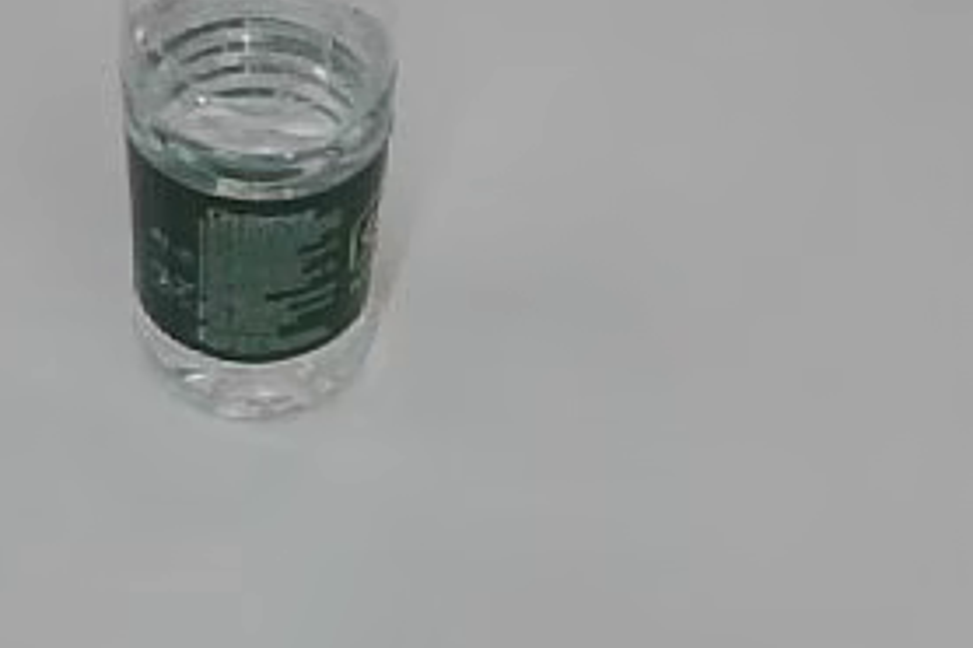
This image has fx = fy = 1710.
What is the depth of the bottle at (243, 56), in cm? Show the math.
True size ≈ 5.7 cm
Endpoints: (124, 56), (393, 56)
Size in the image = 393 - 124 = 269 px
Distance from the camera = focal length × true size / size in the image = 1710 × 5.7 / 269 = 36.2 cm
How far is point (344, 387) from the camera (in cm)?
44.3
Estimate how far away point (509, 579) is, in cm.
41.5
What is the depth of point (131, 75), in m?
0.366
